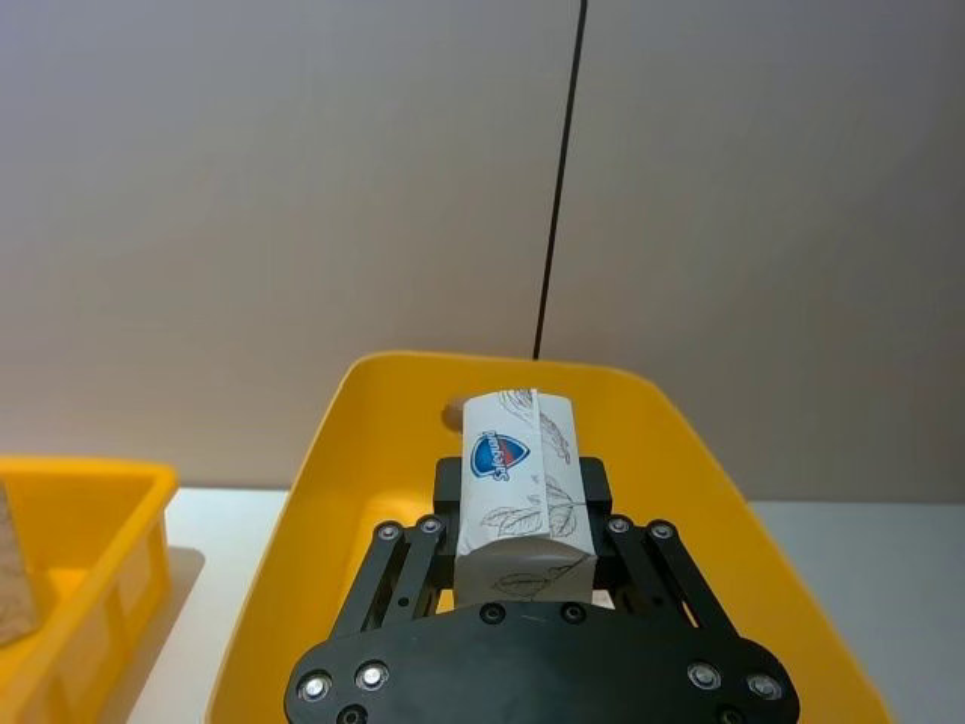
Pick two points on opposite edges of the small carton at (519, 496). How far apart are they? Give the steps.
Physical span ≈ 3.2 cm
Edge pixels: (460, 496), (585, 496)
Apparent span = 585 - 460 = 125 px
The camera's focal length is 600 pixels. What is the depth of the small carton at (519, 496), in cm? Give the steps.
Distance = focal length × physical span / apparent span = 600 × 3.2 / 125 = 15.4 cm
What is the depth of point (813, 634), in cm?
21.5
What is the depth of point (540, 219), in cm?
38.2
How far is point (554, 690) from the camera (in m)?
0.11
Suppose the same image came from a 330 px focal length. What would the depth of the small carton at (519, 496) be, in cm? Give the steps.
Distance = focal length × physical span / apparent span = 330 × 3.2 / 125 = 8.4 cm
